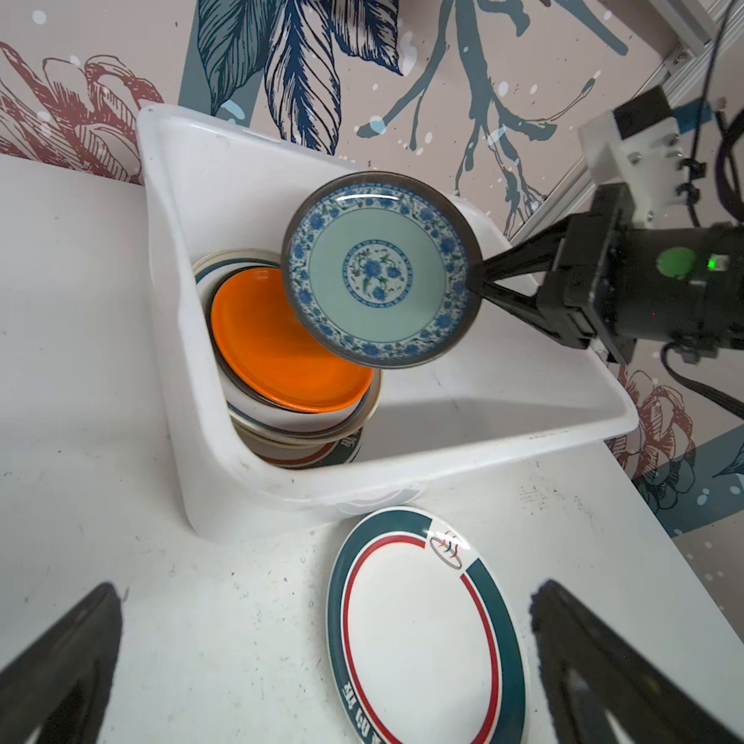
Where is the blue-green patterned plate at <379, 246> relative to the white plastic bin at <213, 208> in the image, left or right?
right
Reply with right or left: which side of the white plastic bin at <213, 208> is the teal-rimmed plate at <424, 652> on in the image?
right
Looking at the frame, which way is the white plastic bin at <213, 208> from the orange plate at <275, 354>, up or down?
up
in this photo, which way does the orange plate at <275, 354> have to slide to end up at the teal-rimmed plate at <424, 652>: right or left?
right
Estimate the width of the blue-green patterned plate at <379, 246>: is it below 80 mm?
no
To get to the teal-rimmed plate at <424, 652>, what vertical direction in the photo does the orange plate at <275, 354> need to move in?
down
